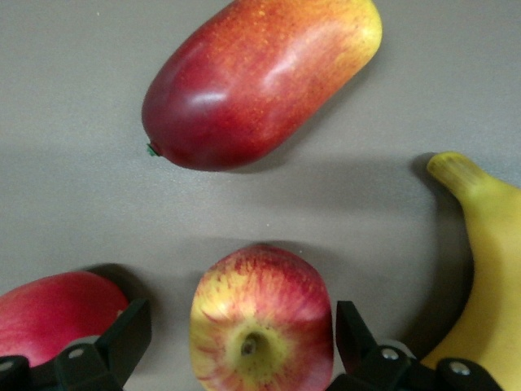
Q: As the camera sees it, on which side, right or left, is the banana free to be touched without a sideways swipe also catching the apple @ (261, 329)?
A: right
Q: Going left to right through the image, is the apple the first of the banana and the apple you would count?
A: yes
